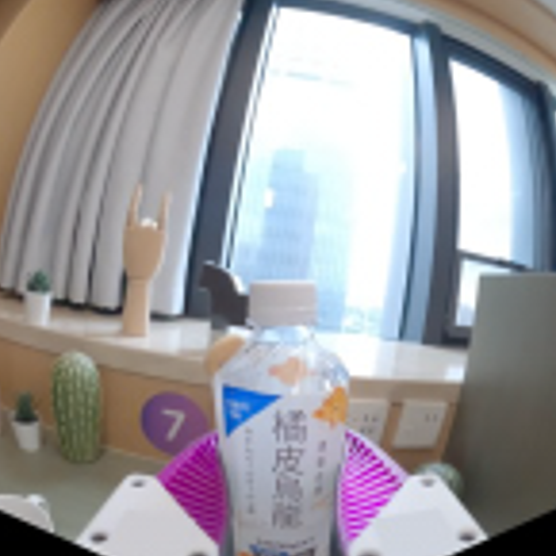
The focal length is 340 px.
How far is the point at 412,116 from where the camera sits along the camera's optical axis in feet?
4.002

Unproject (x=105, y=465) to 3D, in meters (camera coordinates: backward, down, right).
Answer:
(-0.431, 0.304, -0.284)

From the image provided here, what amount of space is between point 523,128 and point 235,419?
1.877 metres

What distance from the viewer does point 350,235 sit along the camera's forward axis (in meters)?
1.190

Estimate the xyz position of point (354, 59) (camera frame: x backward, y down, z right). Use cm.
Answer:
(-118.6, -94.2, 32.7)

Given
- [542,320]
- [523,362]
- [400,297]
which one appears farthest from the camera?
[400,297]

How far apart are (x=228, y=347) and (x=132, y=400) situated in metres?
0.211

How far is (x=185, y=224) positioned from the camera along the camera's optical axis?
2.837 feet

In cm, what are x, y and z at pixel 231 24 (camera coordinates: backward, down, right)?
(-92.4, -90.2, -16.1)

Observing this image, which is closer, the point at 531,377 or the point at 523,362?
the point at 531,377

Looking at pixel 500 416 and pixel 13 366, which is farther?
pixel 13 366

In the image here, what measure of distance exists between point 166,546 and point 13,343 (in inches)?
25.19

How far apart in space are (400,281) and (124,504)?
1.250m

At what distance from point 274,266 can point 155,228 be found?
0.605m

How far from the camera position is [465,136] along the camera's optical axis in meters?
1.175

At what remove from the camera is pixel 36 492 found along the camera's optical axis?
29.3 cm

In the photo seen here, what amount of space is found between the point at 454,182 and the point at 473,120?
423mm

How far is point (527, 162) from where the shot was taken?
1.227m

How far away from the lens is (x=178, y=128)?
0.848m

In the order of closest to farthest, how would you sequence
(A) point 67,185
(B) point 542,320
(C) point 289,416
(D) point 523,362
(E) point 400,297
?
(C) point 289,416 < (B) point 542,320 < (D) point 523,362 < (A) point 67,185 < (E) point 400,297

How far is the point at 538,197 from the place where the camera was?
122.6cm

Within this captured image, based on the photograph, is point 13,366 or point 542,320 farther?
point 13,366

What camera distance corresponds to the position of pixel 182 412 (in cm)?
49.4
